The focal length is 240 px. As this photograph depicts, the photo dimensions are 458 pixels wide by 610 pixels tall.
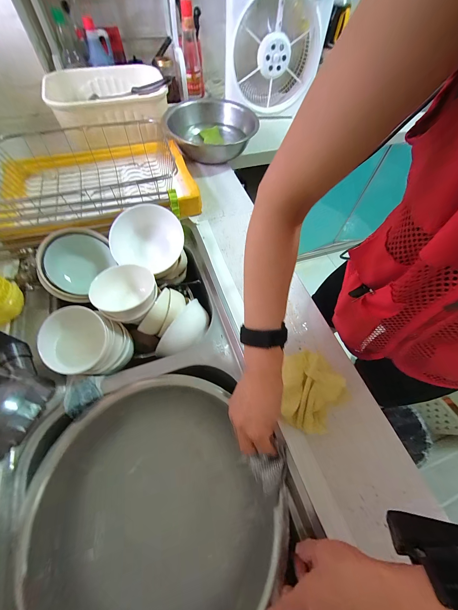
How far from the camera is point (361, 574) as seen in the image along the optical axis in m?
0.217

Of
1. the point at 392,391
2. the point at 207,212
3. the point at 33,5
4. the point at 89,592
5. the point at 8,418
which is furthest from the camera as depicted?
the point at 33,5

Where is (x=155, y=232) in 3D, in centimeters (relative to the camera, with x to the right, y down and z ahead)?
(-16.4, -16.1, 52.6)

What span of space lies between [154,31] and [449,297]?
143.2cm

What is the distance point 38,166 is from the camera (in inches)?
24.97

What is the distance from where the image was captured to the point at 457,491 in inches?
23.47

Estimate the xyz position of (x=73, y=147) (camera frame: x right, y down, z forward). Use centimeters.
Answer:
(-43.2, -43.6, 65.6)

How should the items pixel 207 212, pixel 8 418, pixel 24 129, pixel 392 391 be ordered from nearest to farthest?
pixel 8 418
pixel 392 391
pixel 207 212
pixel 24 129

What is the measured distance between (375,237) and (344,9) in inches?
50.87

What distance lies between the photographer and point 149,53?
96.1cm

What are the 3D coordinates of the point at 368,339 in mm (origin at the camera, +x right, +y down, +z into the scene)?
(234, 58, 399)

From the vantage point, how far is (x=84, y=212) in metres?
0.510

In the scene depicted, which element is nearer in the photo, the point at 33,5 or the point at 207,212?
the point at 207,212

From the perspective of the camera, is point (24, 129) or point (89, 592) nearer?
point (89, 592)

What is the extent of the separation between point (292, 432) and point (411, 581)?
19.3 cm

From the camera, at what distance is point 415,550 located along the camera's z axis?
0.226m

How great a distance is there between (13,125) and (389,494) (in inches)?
53.30

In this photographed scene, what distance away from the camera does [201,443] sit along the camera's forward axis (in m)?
0.396

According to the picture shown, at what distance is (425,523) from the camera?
0.244 metres

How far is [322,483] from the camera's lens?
1.122 feet

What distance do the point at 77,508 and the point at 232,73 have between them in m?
1.292

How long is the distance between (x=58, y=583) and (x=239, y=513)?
0.787ft
